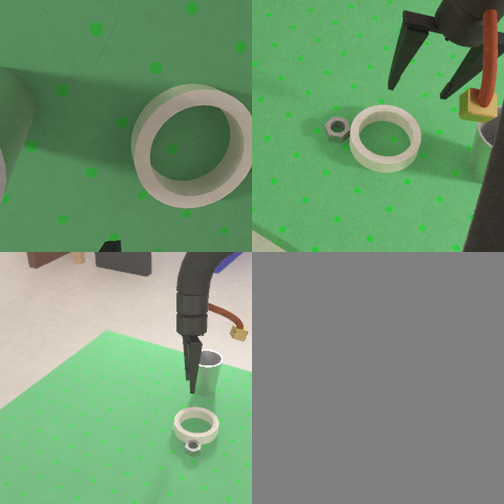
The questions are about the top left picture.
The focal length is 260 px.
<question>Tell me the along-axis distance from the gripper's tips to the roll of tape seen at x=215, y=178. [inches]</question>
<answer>approx. 3.8 inches</answer>
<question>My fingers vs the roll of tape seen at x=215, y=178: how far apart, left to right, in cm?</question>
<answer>right by 3.2 centimeters</answer>
